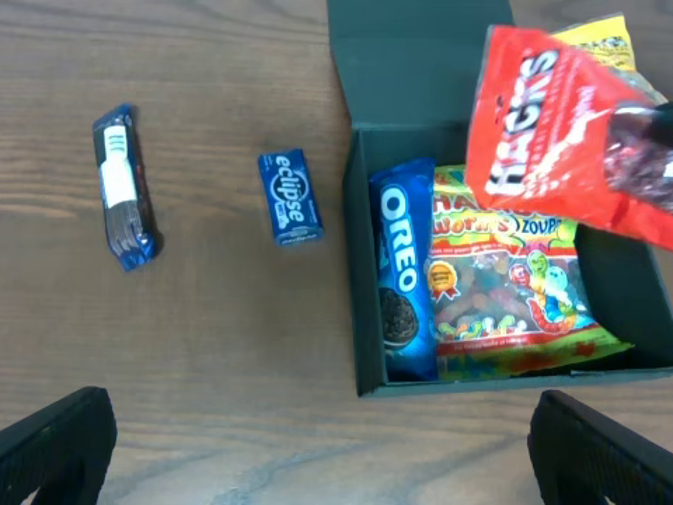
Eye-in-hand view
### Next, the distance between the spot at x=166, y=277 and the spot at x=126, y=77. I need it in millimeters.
206

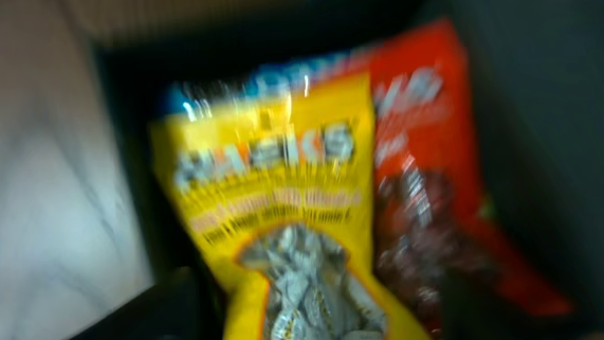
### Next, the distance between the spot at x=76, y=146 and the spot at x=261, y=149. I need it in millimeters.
138

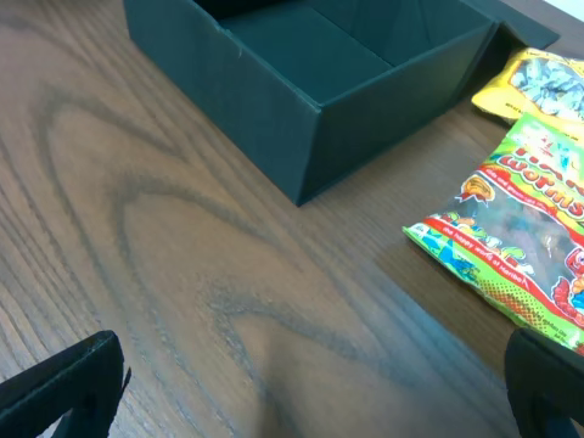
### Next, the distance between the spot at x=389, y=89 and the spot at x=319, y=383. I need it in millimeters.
164

